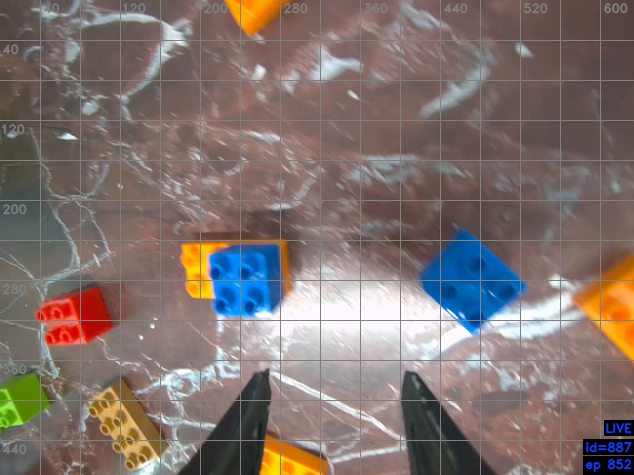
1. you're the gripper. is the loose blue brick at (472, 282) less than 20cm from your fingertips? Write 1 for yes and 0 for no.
1
